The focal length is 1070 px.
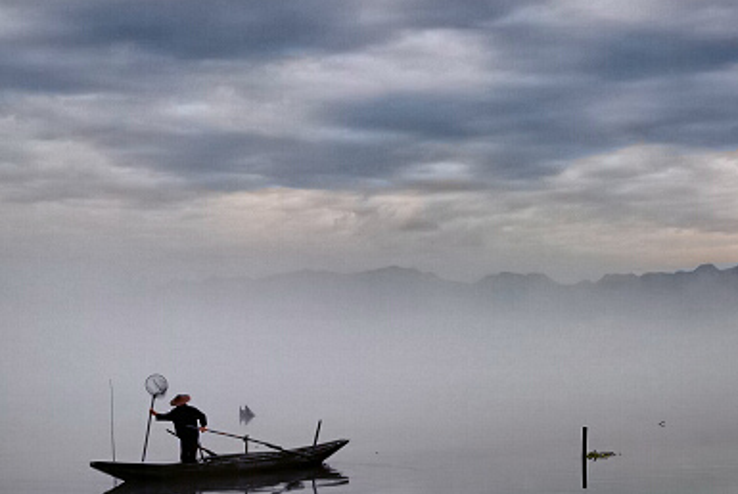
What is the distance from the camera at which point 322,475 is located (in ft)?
196

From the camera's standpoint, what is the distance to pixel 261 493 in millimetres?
53909

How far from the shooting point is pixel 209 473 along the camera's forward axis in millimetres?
54037

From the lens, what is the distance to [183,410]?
54415 mm
